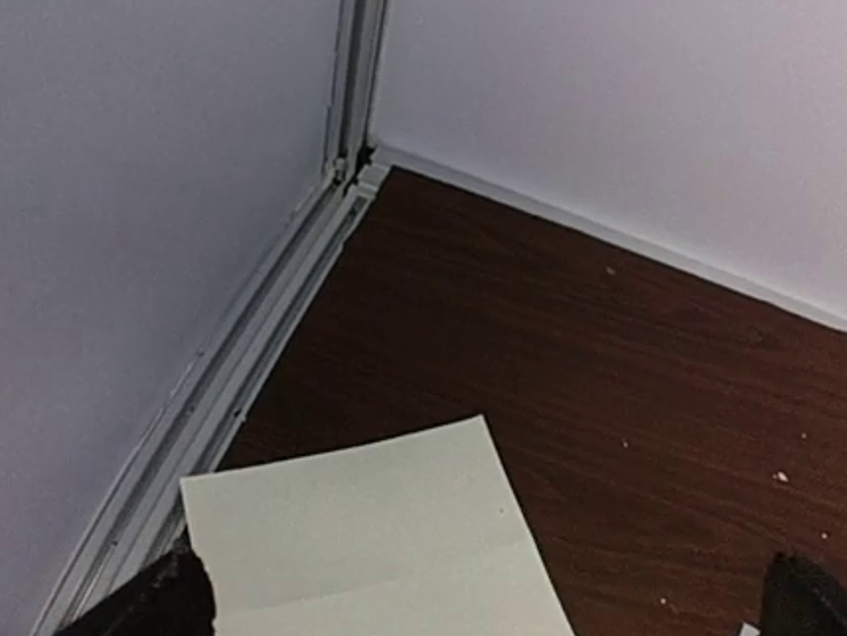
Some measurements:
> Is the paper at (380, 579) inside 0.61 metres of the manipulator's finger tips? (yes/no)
yes
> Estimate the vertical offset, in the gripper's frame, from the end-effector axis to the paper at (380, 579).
down 0.211 metres
